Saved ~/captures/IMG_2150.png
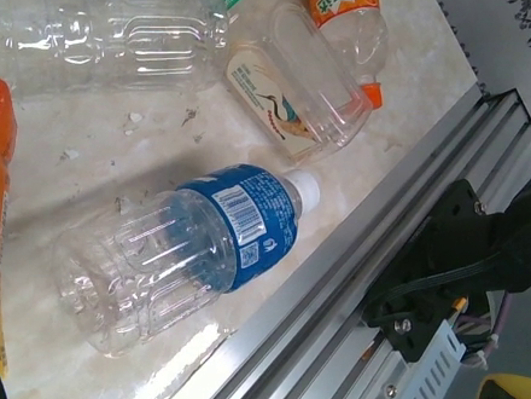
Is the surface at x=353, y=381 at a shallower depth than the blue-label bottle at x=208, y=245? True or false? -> False
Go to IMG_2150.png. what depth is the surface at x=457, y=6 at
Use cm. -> The z-distance from the camera to the surface at x=457, y=6 is 62.1cm.
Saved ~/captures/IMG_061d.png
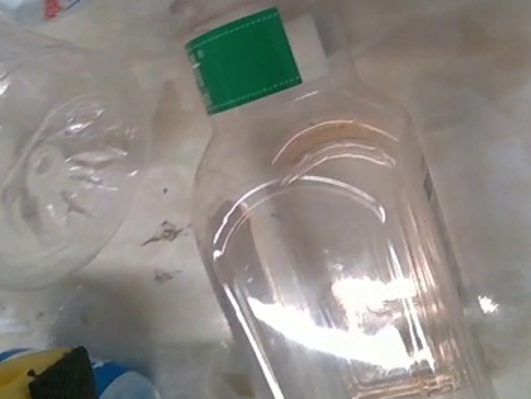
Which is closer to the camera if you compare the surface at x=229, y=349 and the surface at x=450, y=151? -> Of the two, the surface at x=229, y=349 and the surface at x=450, y=151, the one nearest the camera is the surface at x=450, y=151.
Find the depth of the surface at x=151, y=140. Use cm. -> The depth of the surface at x=151, y=140 is 20.1cm.
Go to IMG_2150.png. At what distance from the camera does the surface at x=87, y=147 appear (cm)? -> The camera is separated from the surface at x=87, y=147 by 26.4cm.
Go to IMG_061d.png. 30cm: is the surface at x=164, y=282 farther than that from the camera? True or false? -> False
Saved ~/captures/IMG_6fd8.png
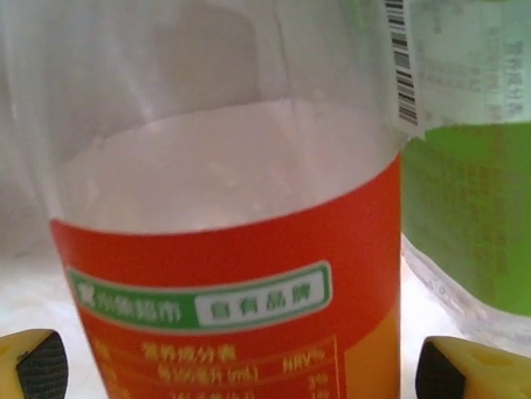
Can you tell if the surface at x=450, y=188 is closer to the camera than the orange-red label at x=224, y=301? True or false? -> False
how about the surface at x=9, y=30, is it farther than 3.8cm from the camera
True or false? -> True
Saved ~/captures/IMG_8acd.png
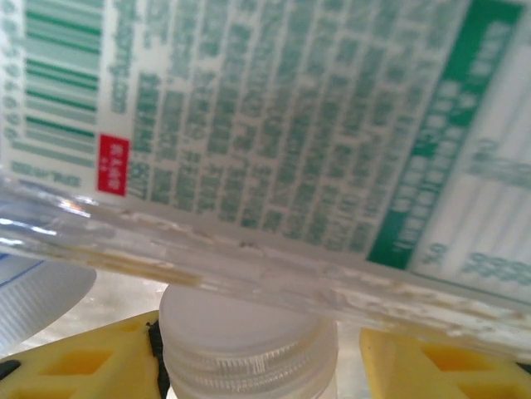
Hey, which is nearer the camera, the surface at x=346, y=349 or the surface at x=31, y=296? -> Comparing how far the surface at x=346, y=349 and the surface at x=31, y=296 are from the camera, the nearer is the surface at x=31, y=296.
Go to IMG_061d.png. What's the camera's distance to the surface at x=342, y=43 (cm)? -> The distance from the camera to the surface at x=342, y=43 comes out to 17.5cm.
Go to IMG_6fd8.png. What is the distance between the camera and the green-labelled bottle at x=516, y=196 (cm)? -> The camera sees the green-labelled bottle at x=516, y=196 at a depth of 7.6cm.
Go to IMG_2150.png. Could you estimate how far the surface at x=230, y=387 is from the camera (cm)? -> The depth at the surface at x=230, y=387 is 28.3cm.
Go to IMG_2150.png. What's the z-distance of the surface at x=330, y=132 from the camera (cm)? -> The surface at x=330, y=132 appears at a camera distance of 32.4cm.
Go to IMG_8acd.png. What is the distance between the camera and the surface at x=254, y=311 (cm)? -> Measured from the camera, the surface at x=254, y=311 is 6.9cm away.
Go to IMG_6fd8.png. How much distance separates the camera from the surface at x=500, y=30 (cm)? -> The camera sees the surface at x=500, y=30 at a depth of 6.3cm.
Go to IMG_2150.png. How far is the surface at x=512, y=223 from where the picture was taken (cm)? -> From the lens, the surface at x=512, y=223 is about 34.6cm away.
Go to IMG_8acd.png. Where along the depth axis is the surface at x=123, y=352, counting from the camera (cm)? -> The range from the camera to the surface at x=123, y=352 is 6.7cm.
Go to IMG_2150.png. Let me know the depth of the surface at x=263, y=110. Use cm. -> The surface at x=263, y=110 lies at roughly 33.0cm from the camera.
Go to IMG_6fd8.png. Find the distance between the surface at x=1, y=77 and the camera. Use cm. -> The surface at x=1, y=77 has a depth from the camera of 8.8cm.
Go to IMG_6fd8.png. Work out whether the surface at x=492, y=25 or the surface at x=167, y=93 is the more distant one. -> Of the surface at x=492, y=25 and the surface at x=167, y=93, the camera is farther from the surface at x=167, y=93.
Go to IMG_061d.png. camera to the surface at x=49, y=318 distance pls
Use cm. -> Looking through the camera, the surface at x=49, y=318 is about 23.3cm away.
